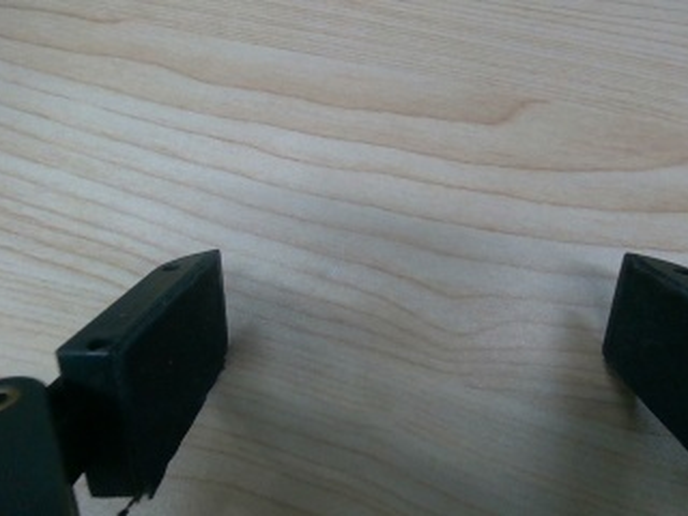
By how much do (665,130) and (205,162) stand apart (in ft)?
0.418

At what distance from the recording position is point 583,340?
100 mm

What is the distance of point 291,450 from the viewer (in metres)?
0.094

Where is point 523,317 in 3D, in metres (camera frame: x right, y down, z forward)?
(0.041, 0.013, 0.103)

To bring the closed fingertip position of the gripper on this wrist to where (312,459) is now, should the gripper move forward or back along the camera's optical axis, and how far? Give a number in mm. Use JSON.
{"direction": "back", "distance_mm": 18}

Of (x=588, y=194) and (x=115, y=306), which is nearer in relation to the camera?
(x=115, y=306)

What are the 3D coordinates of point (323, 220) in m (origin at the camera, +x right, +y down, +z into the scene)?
(-0.005, -0.009, 0.117)

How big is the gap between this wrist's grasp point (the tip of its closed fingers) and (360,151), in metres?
0.040

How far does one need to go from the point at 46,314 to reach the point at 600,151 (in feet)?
0.476

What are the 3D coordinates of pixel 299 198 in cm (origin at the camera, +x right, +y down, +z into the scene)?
(-1.1, -1.5, 12.1)

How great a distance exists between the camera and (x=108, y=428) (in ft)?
0.206

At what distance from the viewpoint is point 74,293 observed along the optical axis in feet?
0.370

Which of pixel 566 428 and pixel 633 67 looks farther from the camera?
pixel 633 67

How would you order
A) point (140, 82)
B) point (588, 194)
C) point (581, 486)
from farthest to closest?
point (140, 82) → point (588, 194) → point (581, 486)

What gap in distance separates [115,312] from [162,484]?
0.044 m

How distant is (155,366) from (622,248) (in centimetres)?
10.5

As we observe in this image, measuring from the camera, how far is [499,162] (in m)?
0.123

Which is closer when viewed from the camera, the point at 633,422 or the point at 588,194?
the point at 633,422

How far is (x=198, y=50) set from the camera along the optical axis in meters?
0.148

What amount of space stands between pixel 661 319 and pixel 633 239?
0.147ft

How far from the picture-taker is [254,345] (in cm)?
10.4

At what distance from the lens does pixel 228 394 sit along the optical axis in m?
0.100

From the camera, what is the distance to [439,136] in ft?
0.418

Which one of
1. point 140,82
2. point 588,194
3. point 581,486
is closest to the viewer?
point 581,486

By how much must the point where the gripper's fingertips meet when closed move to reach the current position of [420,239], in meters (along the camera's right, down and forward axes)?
(0.004, -0.011, 0.002)

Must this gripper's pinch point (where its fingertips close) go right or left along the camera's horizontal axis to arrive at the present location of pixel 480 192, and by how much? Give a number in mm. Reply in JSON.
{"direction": "right", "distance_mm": 20}
